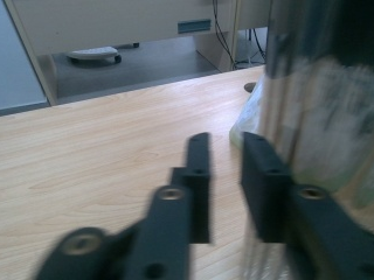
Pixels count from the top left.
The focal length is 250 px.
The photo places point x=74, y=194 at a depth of 30.0cm.
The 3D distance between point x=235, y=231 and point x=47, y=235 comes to 19.1cm.
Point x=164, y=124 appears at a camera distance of 40.4cm.
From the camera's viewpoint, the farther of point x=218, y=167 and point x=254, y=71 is point x=254, y=71.
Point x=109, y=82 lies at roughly 172.5cm from the camera.
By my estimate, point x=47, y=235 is 26.1cm from the camera.
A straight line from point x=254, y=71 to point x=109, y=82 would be 137.4cm long.
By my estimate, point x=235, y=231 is 26.2cm from the camera.
